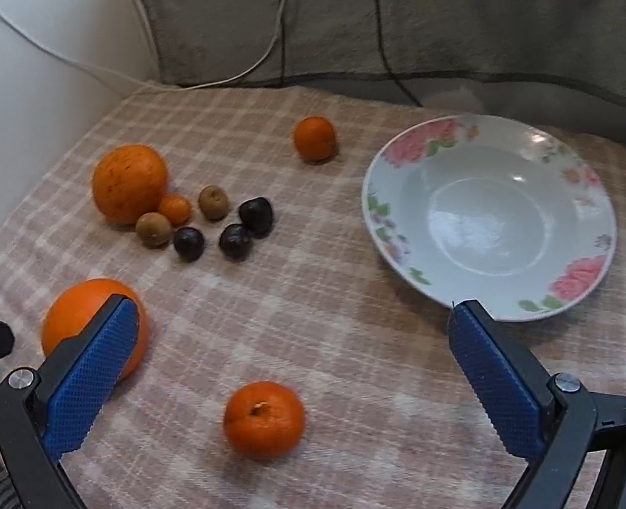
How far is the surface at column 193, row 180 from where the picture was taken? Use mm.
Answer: 303 mm or so.
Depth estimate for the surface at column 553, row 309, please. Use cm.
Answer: 15.9 cm, roughly.
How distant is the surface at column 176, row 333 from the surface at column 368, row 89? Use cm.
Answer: I'd say 29.9 cm.
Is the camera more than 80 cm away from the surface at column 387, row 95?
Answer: No.
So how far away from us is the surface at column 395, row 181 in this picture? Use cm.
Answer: 24.0 cm.
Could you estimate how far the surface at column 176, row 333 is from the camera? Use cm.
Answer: It's roughly 20.9 cm from the lens.
